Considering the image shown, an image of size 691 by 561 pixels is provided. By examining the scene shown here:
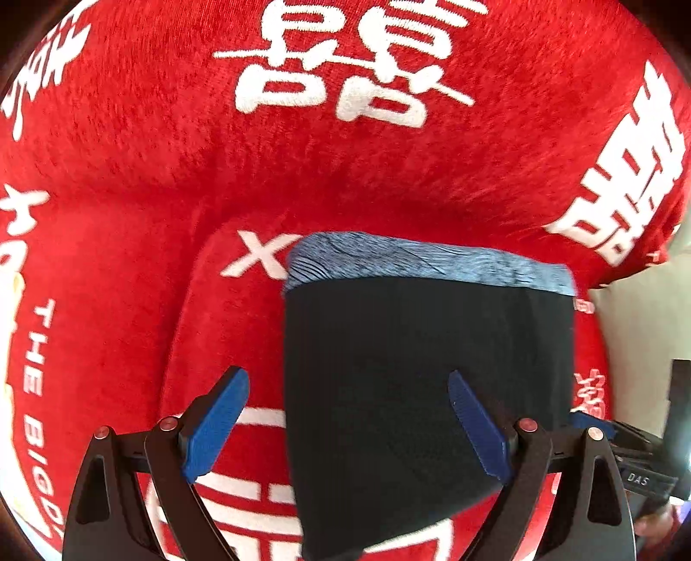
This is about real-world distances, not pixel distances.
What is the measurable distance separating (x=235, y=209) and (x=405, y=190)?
6.39 inches

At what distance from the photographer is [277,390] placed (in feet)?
0.577

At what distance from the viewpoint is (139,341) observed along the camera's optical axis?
0.567 ft

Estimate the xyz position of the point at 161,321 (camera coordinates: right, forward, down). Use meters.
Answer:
(-0.160, 0.188, 0.024)

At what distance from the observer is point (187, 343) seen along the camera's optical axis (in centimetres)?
18.3

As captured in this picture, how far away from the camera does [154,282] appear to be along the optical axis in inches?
7.59

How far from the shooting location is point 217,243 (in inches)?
8.57

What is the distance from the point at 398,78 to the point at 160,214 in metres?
0.239

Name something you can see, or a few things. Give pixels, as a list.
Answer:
- black pants [423, 380]

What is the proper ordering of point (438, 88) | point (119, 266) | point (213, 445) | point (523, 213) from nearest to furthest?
point (213, 445) < point (438, 88) < point (119, 266) < point (523, 213)

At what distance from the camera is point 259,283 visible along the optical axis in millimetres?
207

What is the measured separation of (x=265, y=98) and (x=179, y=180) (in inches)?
4.80

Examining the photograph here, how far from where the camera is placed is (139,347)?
0.563 ft

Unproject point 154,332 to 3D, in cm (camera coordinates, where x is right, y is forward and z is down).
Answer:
(-16.5, 18.2, 3.3)

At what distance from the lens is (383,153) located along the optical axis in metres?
0.192

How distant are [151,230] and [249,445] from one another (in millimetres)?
212

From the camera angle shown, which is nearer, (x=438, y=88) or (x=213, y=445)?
(x=213, y=445)

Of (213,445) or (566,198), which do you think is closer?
(213,445)
